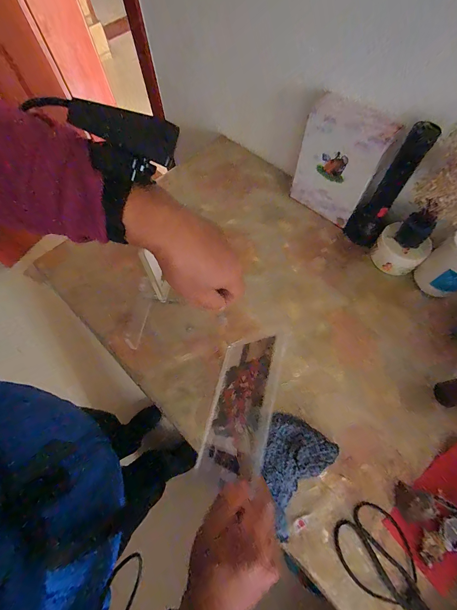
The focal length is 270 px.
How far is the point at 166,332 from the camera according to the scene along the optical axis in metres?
0.522

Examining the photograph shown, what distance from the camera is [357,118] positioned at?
468 mm

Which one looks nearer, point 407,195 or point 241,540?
point 241,540

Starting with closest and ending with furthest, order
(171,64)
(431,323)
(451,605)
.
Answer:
(451,605) → (431,323) → (171,64)

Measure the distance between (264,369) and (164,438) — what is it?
898 mm

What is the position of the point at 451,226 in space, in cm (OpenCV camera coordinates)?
(38.7, -13.5, 47.5)

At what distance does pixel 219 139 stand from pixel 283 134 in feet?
0.782

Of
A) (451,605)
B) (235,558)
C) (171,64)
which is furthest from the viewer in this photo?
(171,64)

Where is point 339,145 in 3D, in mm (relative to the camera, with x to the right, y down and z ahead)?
(205, -294, 506)

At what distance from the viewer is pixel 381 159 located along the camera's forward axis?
0.490 metres

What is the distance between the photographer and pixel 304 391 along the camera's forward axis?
0.482 meters

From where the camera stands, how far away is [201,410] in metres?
0.474

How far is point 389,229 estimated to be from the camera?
1.835 feet

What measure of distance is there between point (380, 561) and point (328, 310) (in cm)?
38.4

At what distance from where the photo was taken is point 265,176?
2.308ft

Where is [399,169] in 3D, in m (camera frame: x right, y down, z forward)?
(0.304, -0.241, 0.490)

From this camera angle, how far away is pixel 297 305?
55.5 centimetres

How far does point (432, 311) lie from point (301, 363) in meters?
0.296

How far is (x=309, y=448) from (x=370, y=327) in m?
0.262

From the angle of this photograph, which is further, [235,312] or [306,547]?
[235,312]

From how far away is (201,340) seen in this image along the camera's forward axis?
0.520 m

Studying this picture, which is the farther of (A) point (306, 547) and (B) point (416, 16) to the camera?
(B) point (416, 16)

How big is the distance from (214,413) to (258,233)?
40.1 cm
